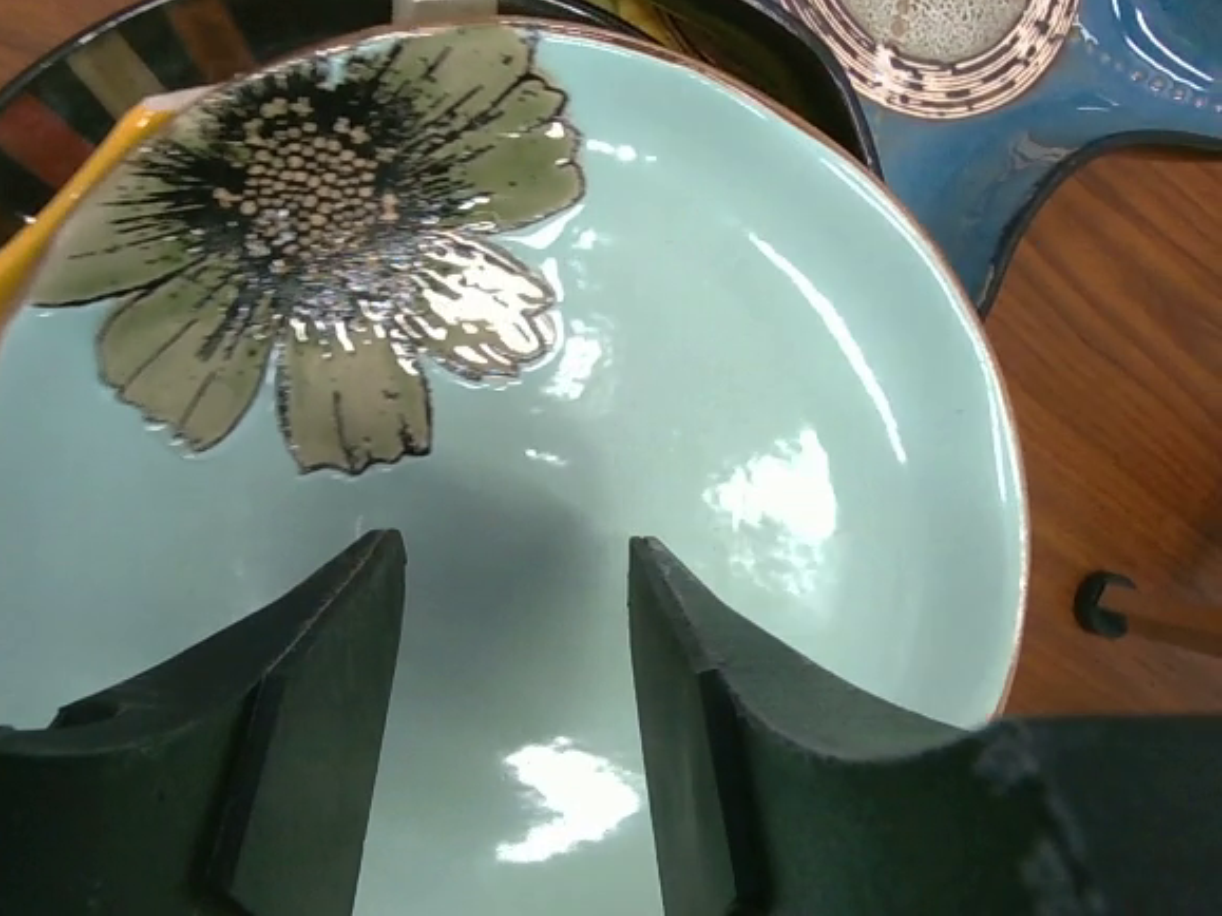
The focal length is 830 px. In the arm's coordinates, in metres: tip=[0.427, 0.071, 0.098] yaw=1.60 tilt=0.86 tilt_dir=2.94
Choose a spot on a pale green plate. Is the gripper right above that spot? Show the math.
Pale green plate: at (779, 452)
Where the gripper would land: (498, 539)
Gap right in the image ~ 0.056 m
Gap up in the image ~ 0.016 m
Image right, in the arm's axes = (cos(yaw), sin(yaw)) = (cos(1.60), sin(1.60)) = (-0.029, 1.000)
Image up, in the arm's axes = (-sin(yaw), cos(yaw)) = (-1.000, -0.029)
Move = gap right * image right + gap up * image up = 0.056 * (-0.029, 1.000) + 0.016 * (-1.000, -0.029) = (-0.018, 0.056) m
Goal = tip + move = (0.427, 0.071) + (-0.018, 0.056) = (0.409, 0.127) m
Length of the move = sqrt((-0.018)**2 + 0.056**2) = 0.059 m
Lined up (within 0.02 m)? 0.059 >= 0.02, so no
